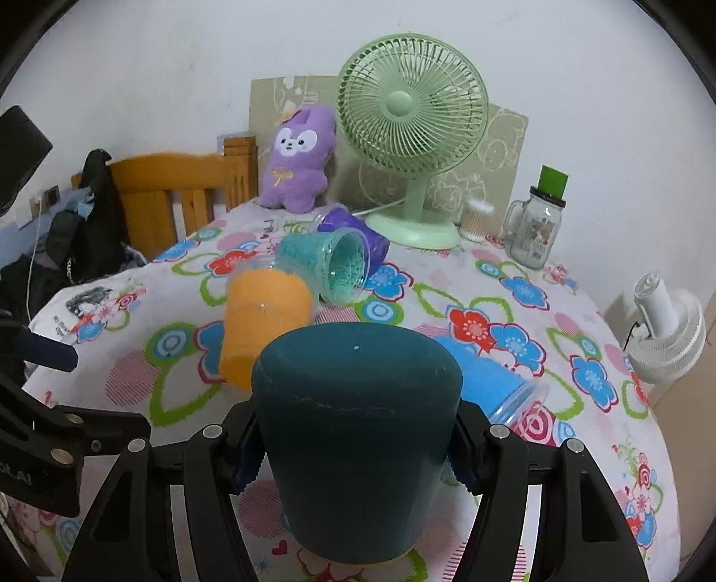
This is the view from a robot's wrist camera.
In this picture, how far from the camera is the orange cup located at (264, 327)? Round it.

0.16 m

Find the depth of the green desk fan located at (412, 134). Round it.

0.29 m

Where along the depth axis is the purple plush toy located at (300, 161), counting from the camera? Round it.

0.44 m

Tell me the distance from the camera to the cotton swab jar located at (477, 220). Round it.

0.46 m

